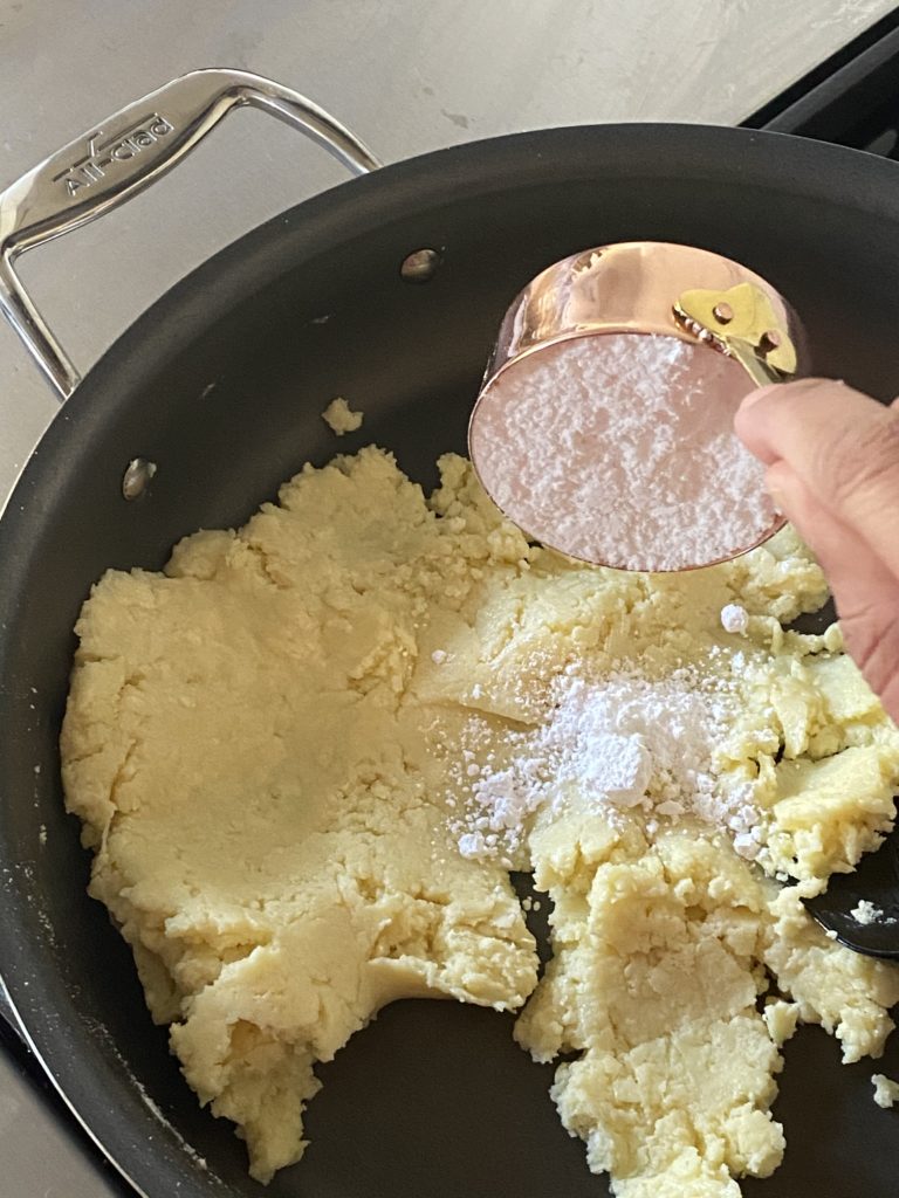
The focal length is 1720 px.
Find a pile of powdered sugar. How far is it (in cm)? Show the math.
Position in the image: (623, 453)
Opposite edges: (478, 410), (769, 498)
Size in pixels = √((769 - 478)² + (498 - 410)²) = 304 px
Real size ≈ 6.8 cm
Depth = focal length · real size / size in pixels = 1720 · 6.8 / 304 = 38.5 cm
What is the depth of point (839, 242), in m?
0.433
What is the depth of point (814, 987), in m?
0.394
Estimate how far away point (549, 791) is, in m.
0.413
